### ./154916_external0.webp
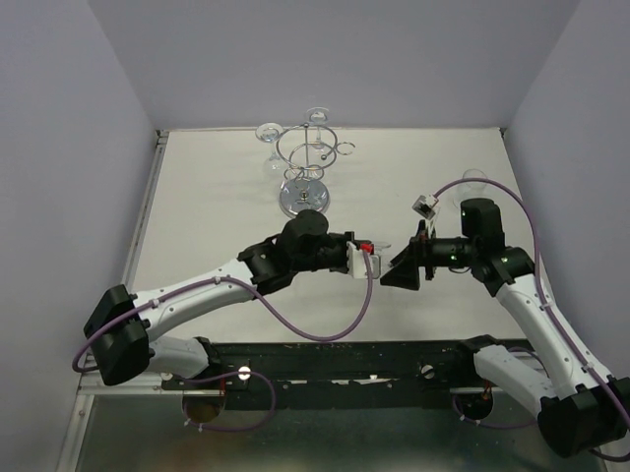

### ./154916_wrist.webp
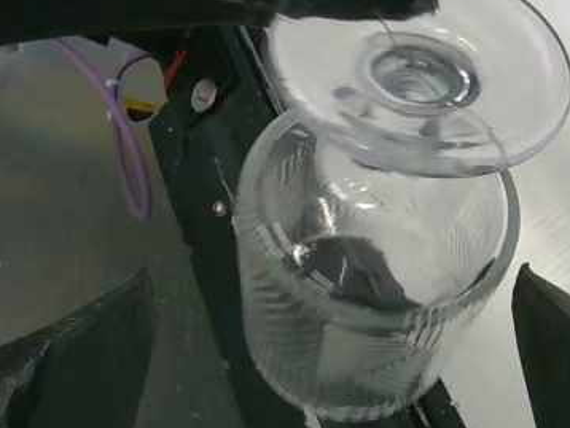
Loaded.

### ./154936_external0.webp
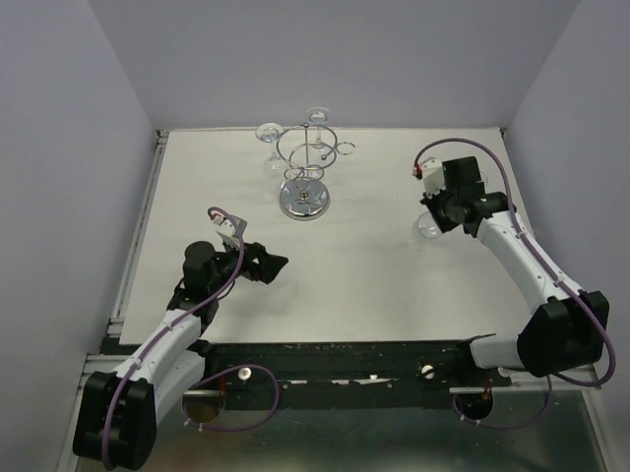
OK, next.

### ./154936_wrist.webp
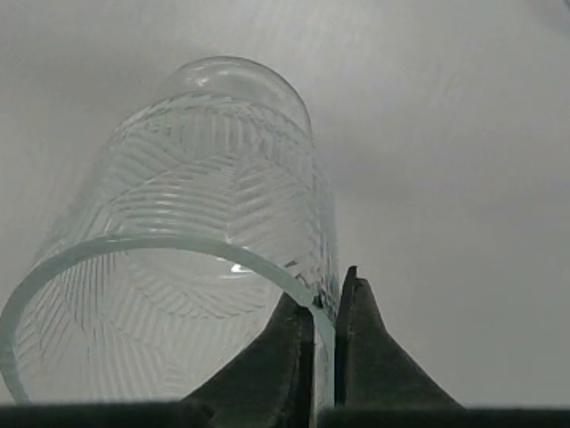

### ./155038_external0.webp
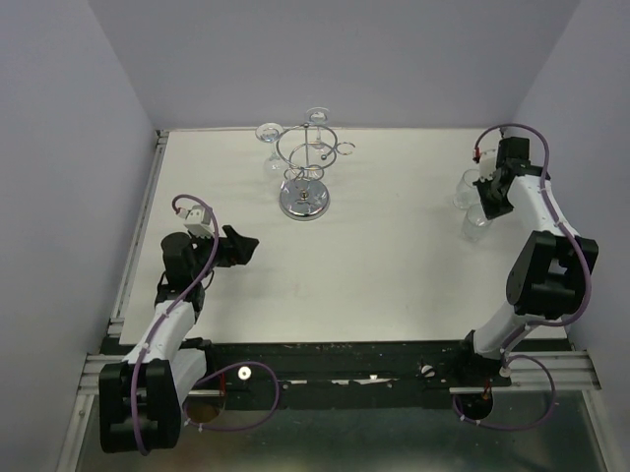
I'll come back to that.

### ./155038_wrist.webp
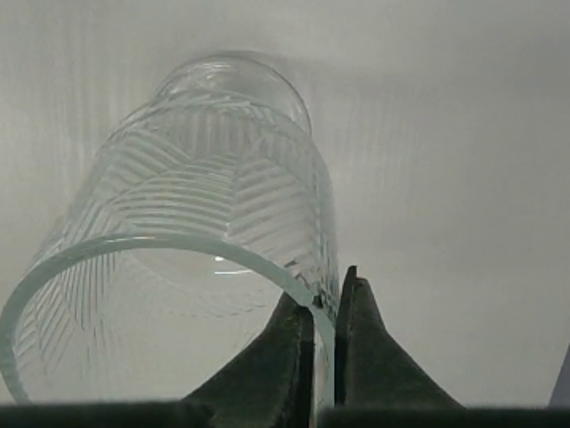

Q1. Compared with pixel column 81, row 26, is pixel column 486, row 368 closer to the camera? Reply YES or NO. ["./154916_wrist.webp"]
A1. NO

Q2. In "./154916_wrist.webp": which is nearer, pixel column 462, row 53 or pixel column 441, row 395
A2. pixel column 462, row 53

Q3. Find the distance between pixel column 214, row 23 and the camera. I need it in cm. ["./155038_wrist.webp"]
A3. 21.0 cm

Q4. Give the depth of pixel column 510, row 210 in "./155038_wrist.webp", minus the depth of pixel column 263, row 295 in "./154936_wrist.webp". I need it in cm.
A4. 6.9 cm

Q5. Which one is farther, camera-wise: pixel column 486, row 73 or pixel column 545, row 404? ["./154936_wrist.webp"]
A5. pixel column 545, row 404

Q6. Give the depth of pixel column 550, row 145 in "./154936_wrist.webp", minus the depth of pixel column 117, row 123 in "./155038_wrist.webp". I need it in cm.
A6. 7.9 cm

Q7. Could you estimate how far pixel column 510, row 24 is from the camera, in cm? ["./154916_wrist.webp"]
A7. 13.1 cm

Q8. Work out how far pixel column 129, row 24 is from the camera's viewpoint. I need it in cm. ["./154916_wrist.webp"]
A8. 13.2 cm

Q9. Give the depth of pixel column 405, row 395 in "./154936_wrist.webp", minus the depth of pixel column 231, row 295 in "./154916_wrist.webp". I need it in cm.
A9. -39.2 cm

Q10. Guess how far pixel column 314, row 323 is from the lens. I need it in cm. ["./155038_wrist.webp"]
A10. 11.2 cm

